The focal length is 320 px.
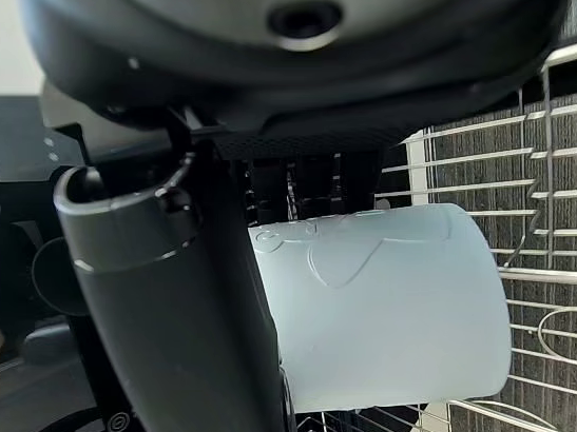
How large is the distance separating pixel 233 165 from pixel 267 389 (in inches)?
2.56

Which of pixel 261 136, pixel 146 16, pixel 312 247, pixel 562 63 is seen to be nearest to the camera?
pixel 146 16

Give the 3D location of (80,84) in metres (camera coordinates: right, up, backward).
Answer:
(-0.033, 0.021, -0.051)

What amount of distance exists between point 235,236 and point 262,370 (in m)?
0.033

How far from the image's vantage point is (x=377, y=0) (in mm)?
45

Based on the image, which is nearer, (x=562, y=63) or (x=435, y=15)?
(x=435, y=15)

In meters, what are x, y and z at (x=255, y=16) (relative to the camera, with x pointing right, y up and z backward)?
(-0.005, 0.028, -0.046)

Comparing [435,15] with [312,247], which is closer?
[435,15]

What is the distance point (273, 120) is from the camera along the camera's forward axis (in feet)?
0.206

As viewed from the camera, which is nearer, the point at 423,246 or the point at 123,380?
the point at 123,380

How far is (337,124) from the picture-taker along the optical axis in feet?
0.222

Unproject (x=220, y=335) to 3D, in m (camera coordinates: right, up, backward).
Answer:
(-0.014, -0.025, -0.063)

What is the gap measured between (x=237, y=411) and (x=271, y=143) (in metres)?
0.063

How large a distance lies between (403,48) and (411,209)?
87 mm

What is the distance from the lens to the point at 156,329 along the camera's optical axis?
58 millimetres

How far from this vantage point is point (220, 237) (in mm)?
63

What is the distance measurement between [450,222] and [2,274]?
24.0 centimetres

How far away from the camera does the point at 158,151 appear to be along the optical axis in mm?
56

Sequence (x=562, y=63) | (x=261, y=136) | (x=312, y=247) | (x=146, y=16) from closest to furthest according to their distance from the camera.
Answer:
(x=146, y=16), (x=261, y=136), (x=312, y=247), (x=562, y=63)

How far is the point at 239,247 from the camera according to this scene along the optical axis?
0.227ft

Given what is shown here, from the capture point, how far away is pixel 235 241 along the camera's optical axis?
0.222 ft

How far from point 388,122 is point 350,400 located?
9.2 centimetres

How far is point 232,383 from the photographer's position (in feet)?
0.217
